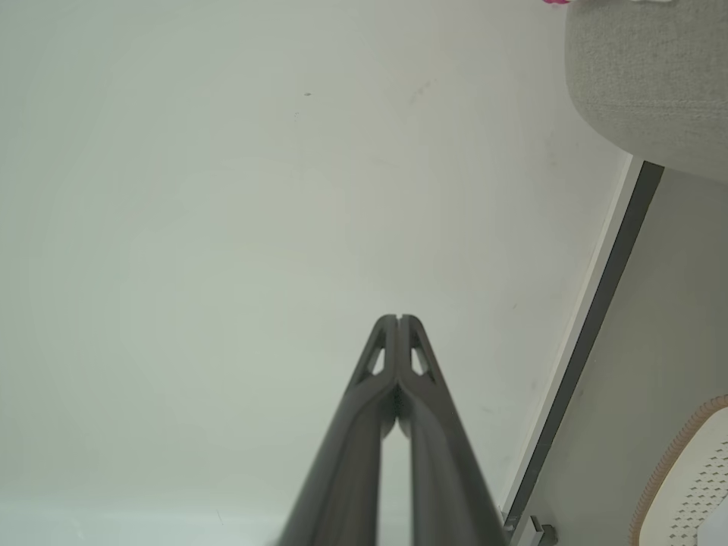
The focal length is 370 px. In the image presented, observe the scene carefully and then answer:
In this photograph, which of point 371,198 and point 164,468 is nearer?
point 371,198

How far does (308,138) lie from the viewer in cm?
60.0

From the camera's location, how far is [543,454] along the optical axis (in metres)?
0.876

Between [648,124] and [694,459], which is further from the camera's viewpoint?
[694,459]

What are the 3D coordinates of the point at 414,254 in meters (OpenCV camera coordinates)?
(0.090, -0.034, 0.672)

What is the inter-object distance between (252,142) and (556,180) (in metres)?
0.497

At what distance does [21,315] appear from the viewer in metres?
0.718

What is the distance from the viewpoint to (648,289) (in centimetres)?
60.4

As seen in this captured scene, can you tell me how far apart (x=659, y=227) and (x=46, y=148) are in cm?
99.5

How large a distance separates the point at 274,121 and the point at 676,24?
0.512m

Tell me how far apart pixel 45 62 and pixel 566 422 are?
3.798 feet

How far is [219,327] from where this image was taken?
29.24 inches

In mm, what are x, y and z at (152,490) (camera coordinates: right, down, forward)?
(-538, 550, 937)

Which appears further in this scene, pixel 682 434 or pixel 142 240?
pixel 142 240

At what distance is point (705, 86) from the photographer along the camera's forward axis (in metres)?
0.182

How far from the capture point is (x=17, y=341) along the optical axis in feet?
2.431

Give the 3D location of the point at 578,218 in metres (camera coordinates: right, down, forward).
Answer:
(0.381, -0.099, 0.635)

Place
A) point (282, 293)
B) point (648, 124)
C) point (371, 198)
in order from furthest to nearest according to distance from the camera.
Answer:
1. point (282, 293)
2. point (371, 198)
3. point (648, 124)

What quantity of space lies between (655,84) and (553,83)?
0.386 m

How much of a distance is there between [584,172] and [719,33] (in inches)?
18.98

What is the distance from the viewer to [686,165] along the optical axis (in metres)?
0.256

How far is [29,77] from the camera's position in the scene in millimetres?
565

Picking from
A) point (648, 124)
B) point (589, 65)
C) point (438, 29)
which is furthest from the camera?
point (438, 29)
